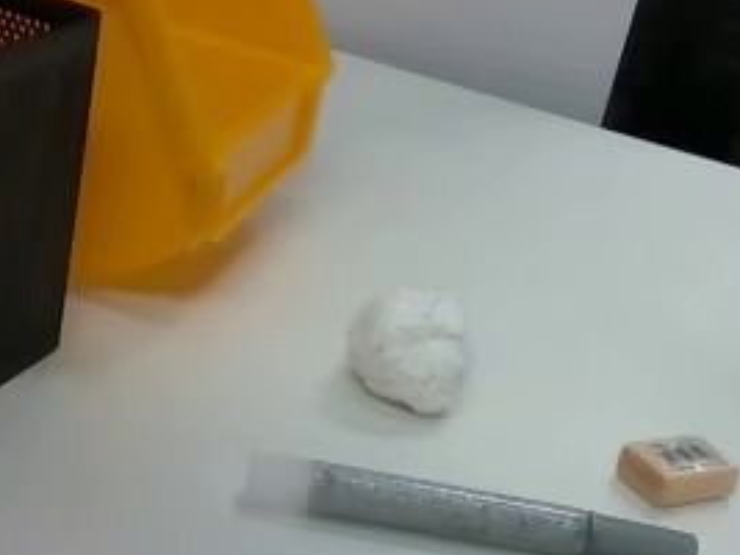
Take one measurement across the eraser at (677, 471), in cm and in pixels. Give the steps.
Real size: about 3.5 cm
Opposite edges: (622, 477), (735, 465)
Size in pixels = sqrt((735 - 622)^2 + (477 - 465)^2) = 114 px
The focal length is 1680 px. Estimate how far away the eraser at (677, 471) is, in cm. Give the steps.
Distance from the camera = focal length * real size / size in pixels = 1680 * 3.5 / 114 = 51.6 cm
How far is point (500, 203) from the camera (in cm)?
72.2
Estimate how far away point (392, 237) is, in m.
0.66
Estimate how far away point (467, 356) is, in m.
0.58
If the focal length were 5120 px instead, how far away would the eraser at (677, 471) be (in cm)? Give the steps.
Distance from the camera = focal length * real size / size in pixels = 5120 * 3.5 / 114 = 157.2 cm
